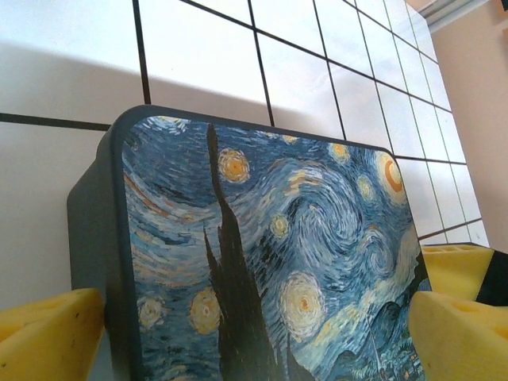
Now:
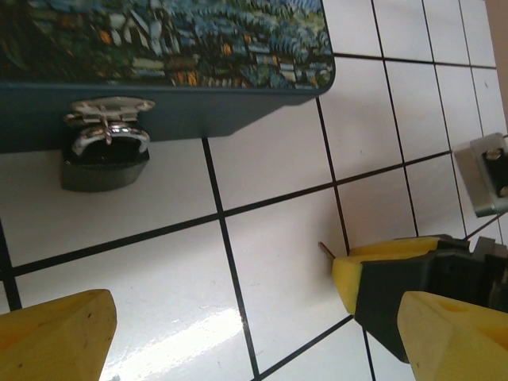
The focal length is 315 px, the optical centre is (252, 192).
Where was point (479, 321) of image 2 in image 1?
on the gripper
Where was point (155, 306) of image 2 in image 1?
out of view
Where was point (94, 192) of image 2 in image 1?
out of view
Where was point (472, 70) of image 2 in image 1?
[467, 226]
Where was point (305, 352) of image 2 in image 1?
out of view
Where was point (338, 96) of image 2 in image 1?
hidden
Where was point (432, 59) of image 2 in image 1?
[442, 227]
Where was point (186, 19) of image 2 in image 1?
[390, 366]
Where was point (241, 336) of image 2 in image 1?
out of view
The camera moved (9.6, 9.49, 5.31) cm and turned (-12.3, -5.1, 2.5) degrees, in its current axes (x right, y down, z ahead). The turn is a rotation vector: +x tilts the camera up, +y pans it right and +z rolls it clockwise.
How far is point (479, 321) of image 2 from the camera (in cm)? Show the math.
Match in image 1: it moves with the camera, so can't triangulate
Depth ≈ 7.1 cm
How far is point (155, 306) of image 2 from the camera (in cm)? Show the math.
Match in image 1: out of view, so can't triangulate
Depth ≈ 15.6 cm
